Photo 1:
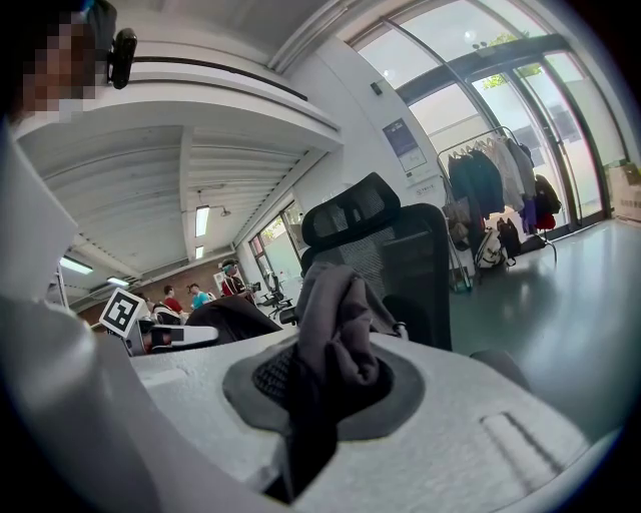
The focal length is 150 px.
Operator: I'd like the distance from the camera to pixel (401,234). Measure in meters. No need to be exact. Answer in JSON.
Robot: {"result_m": 0.4}
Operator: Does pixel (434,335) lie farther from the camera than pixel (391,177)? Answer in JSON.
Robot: {"result": false}
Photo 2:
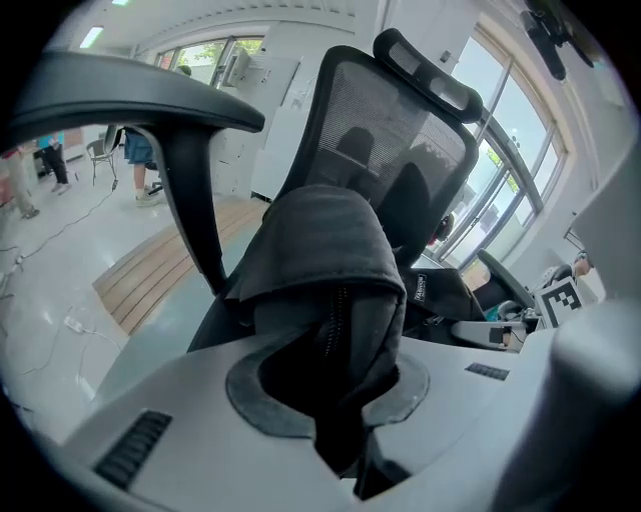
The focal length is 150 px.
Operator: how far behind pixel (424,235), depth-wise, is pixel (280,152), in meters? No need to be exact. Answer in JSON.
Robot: {"result_m": 1.0}
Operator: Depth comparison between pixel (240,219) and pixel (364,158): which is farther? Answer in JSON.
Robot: {"result": "pixel (240,219)"}
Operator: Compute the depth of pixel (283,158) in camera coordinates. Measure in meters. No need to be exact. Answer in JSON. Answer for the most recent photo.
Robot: {"result_m": 1.4}
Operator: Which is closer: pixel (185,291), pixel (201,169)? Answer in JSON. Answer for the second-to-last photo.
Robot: {"result": "pixel (201,169)"}
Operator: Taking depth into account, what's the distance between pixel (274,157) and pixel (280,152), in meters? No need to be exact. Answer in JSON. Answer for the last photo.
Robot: {"result_m": 0.1}
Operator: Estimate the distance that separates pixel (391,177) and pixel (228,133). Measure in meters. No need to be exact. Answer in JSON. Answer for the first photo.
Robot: {"result_m": 2.0}
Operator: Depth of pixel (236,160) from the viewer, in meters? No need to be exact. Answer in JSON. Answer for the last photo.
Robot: {"result_m": 1.5}
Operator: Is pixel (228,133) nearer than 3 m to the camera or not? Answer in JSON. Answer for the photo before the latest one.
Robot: {"result": true}
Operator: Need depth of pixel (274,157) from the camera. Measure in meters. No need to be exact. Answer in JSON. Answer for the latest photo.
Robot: {"result_m": 1.4}
